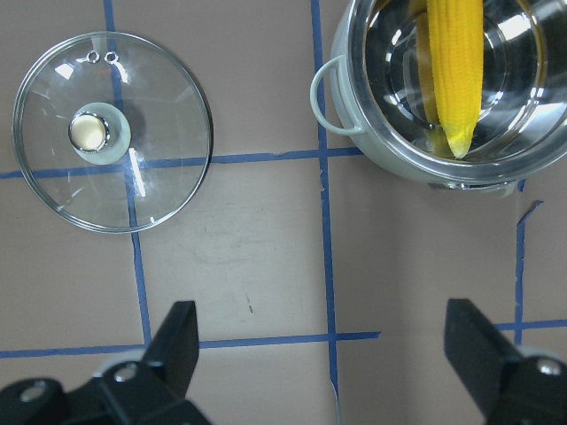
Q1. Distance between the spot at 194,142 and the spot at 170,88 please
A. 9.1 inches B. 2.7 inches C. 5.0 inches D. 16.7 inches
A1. B. 2.7 inches

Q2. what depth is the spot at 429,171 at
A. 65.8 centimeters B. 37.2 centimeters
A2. B. 37.2 centimeters

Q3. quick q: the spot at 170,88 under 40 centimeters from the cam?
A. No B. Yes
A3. A. No

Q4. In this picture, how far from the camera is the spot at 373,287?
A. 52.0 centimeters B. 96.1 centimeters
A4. A. 52.0 centimeters

